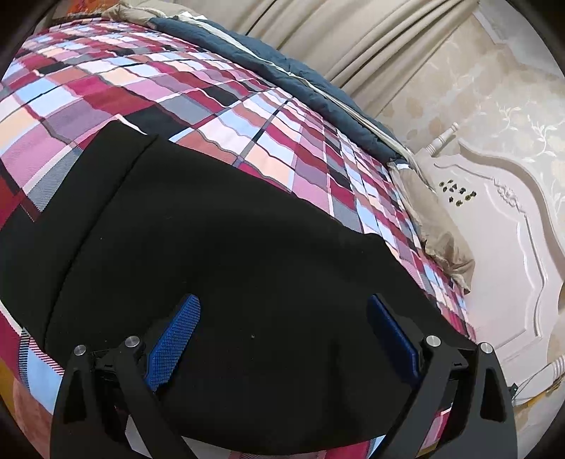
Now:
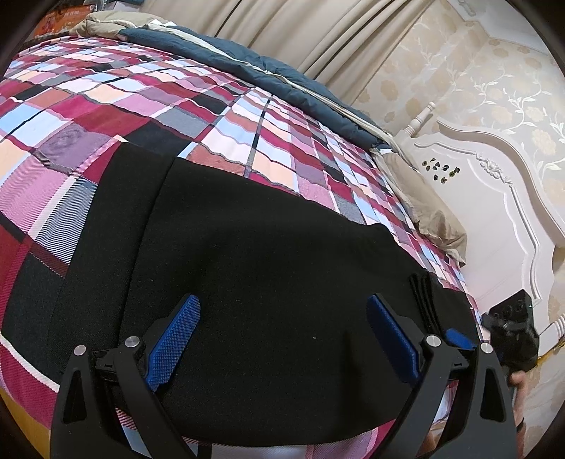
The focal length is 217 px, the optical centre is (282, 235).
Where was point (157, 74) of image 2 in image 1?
[175, 63]
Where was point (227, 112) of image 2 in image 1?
[236, 105]
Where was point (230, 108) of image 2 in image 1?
[241, 103]
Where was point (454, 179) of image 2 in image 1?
[469, 203]
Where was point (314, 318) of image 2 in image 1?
[261, 314]
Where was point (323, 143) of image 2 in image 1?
[336, 149]
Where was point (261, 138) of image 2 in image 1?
[266, 133]
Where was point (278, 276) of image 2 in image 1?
[230, 262]
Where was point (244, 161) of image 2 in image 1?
[238, 152]
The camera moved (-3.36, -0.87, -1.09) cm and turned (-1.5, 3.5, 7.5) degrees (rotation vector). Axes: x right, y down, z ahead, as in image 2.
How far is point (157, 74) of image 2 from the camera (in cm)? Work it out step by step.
Same point in image 1: (175, 63)
Lens distortion: too large to triangulate
Estimated depth ≈ 28.6 cm
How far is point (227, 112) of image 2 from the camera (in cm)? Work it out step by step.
Same point in image 1: (236, 105)
Lens distortion: too large to triangulate
Estimated depth ≈ 31.8 cm
